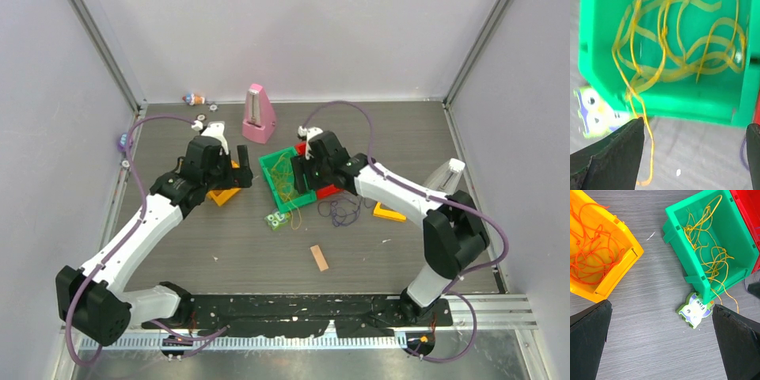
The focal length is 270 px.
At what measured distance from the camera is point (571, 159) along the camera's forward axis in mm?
94

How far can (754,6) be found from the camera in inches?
5.79

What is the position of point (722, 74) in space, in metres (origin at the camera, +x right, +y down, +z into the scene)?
(0.051, -0.018, 0.230)

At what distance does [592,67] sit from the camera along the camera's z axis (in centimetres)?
18.6

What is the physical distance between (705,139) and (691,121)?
2.2 cm

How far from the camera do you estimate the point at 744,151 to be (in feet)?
0.79

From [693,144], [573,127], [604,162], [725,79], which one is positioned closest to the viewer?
[604,162]

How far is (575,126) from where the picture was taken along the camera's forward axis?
0.29 meters

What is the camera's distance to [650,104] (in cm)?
21.2

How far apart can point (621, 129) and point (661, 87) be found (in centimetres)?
10.0

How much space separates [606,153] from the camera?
9.7 centimetres

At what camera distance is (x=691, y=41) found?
23.6 cm

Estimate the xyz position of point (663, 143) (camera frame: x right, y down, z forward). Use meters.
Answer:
(-0.001, 0.049, 0.265)

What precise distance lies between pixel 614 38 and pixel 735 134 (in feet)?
0.44

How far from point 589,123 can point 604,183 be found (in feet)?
0.59

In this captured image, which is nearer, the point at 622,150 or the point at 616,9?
the point at 622,150

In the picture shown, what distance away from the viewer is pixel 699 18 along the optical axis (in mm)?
231

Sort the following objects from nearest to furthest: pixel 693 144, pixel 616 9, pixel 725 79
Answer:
1. pixel 616 9
2. pixel 725 79
3. pixel 693 144

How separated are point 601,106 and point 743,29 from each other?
14.8 cm

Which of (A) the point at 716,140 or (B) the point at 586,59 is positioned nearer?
(B) the point at 586,59

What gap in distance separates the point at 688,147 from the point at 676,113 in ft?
0.21

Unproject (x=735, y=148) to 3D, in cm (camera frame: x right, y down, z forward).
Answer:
(6.7, 5.1, 24.3)
